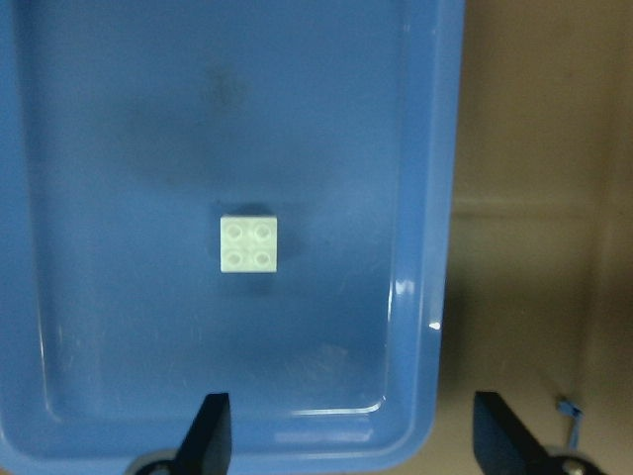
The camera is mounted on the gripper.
Q1. Forward distance along the gripper's axis, fingertips to the block? Reply in plain English.
A1. Roughly 10.6 centimeters.

Q2. Is the blue tray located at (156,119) beyond where the jaws end up after a 20 centimeters advance along their pointing direction? True or false?
A2. False

Q3. left/right + up/down from the gripper axis to the blue tray
Reply in plain English.
A3. Jog 10.7 centimeters left and 11.4 centimeters up.

Q4. What's the planar correction from the current tool axis to the block? Reply in plain English.
A4. Move 5.4 centimeters left and 4.7 centimeters up.

